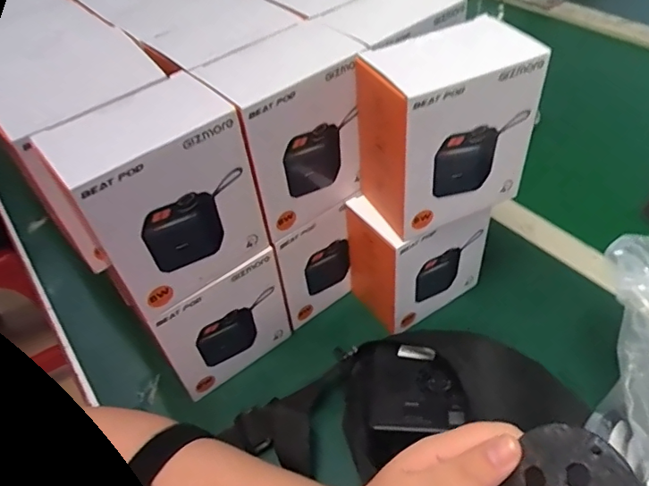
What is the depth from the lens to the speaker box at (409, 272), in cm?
42.5
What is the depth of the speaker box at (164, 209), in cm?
31.1
